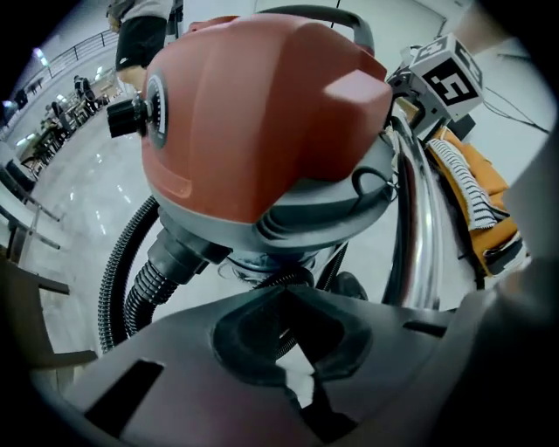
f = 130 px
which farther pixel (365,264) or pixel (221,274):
Pixel (365,264).
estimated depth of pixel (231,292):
32.6 centimetres.
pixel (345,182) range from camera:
9.8 centimetres.
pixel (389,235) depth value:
48.1 centimetres.
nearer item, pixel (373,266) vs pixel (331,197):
Pixel (331,197).
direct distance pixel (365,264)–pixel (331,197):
44.0 centimetres.
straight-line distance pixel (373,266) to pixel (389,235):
18.9 centimetres.
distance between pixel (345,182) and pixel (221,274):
37.8 centimetres.
